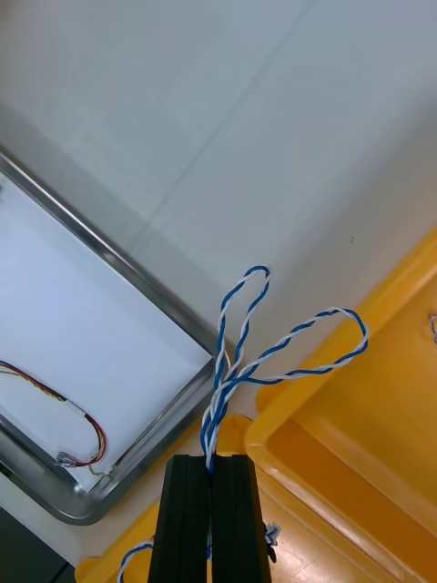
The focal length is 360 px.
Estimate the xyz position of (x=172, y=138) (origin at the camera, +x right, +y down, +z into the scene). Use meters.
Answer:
(-0.031, -0.126, 0.295)

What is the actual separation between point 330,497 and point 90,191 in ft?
1.040

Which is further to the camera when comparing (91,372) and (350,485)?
(91,372)

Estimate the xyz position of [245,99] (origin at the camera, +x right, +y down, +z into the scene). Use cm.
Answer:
(2.7, -15.1, 28.1)

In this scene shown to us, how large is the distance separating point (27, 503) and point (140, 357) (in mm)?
237

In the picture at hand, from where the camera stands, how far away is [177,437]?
31.6cm

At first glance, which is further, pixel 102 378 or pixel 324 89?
pixel 102 378

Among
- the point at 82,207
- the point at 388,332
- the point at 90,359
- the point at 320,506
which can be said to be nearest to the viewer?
the point at 320,506

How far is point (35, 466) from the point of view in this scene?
1.200 ft

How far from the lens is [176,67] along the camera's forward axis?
0.931 ft

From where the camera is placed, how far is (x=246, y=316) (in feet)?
1.032

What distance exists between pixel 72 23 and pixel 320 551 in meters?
0.527

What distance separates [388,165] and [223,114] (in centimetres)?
13.5

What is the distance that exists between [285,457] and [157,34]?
1.135ft

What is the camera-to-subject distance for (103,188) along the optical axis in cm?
31.2

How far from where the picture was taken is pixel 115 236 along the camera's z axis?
319 mm

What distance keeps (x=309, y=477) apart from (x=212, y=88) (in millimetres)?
313

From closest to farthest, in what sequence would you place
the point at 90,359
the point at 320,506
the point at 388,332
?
the point at 320,506
the point at 388,332
the point at 90,359

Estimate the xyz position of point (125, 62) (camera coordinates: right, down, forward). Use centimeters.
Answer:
(-6.9, -18.6, 28.9)

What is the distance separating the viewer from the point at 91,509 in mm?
352

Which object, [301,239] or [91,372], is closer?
[301,239]

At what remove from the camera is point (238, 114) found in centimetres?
28.4

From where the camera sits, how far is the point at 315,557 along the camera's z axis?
1.156 feet
